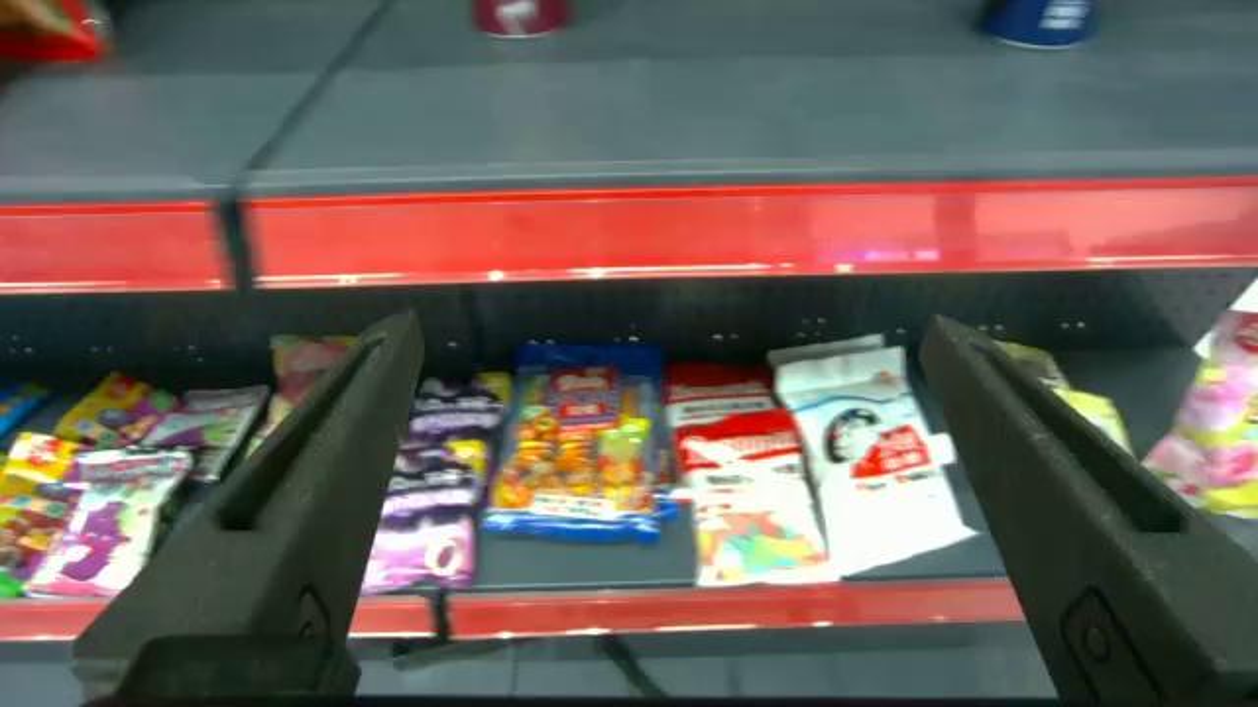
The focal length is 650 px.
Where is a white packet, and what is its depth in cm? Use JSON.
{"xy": [885, 489], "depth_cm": 61.3}
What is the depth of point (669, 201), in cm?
27.7
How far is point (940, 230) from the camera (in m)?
0.283
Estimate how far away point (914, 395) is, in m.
0.730
